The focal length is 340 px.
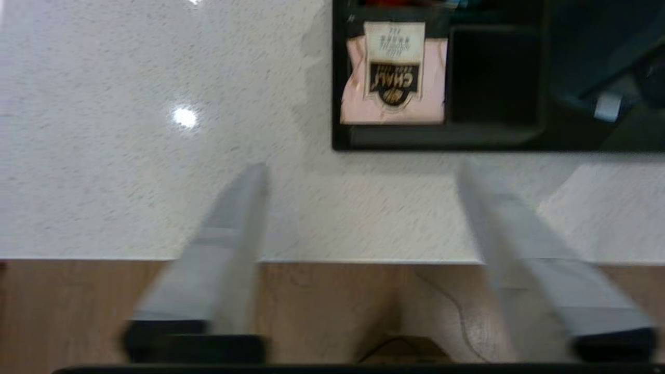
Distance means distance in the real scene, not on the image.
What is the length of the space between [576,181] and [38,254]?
1.785 feet

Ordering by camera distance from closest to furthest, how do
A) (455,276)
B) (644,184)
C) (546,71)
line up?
1. (546,71)
2. (644,184)
3. (455,276)

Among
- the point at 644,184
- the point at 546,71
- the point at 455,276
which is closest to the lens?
the point at 546,71

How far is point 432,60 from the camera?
0.281m

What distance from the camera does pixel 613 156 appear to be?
34.5 cm

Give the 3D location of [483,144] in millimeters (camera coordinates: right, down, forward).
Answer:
(147, -44, 323)

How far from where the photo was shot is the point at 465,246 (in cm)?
33.3

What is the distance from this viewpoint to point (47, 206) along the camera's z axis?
342 mm

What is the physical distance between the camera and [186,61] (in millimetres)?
362

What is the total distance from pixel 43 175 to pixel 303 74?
28.6 centimetres

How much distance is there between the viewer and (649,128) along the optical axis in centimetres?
34.2

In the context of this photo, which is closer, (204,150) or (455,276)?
(204,150)

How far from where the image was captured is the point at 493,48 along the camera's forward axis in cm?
28.0

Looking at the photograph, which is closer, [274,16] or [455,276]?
[274,16]

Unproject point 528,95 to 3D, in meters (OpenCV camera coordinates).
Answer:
(0.168, -0.081, 0.285)

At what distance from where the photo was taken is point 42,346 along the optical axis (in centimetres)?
113.3

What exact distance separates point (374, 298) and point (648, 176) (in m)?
0.866

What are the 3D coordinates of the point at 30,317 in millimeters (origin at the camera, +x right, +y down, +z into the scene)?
(-1013, 428, 1148)

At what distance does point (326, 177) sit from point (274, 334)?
93.9 centimetres

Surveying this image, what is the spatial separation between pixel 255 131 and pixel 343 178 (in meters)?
0.103

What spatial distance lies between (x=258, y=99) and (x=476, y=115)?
0.697 ft

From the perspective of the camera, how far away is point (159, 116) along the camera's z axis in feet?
1.160

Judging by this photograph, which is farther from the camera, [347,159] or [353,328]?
[353,328]
